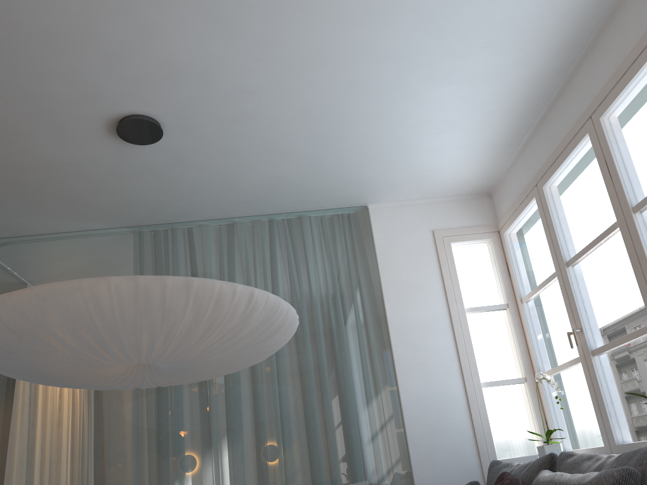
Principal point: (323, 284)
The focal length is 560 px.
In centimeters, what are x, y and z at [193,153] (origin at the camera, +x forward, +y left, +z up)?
(329, 77, 77)

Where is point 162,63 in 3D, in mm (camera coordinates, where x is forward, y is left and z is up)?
(2582, 743, 1022)

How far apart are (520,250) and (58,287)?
121ft

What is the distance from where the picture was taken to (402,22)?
2527 millimetres

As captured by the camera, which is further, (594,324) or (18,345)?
(594,324)

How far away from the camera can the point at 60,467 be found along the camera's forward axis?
348 cm

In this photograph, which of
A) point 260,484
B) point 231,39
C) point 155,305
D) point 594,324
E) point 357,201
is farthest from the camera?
point 594,324

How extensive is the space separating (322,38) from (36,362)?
1858 millimetres

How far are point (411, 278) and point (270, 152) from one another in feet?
4.48

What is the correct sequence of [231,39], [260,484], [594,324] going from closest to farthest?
[231,39] → [260,484] → [594,324]

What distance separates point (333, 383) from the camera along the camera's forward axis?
3.73 metres

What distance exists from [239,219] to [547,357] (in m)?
34.5

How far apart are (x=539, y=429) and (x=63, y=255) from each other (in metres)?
3.47

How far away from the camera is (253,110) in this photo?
2.98 meters

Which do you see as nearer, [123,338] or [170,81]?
[123,338]

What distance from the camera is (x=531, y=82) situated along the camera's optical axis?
3.05 m

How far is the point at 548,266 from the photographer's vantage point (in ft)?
89.9

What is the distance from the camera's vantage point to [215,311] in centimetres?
211

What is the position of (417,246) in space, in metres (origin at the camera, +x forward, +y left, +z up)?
(4.10, -0.69, 0.28)

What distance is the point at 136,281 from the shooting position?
1.94 m

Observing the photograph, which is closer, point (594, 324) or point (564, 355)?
point (564, 355)

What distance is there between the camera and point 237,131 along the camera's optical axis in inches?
123

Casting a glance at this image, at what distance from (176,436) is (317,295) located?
1.31 metres
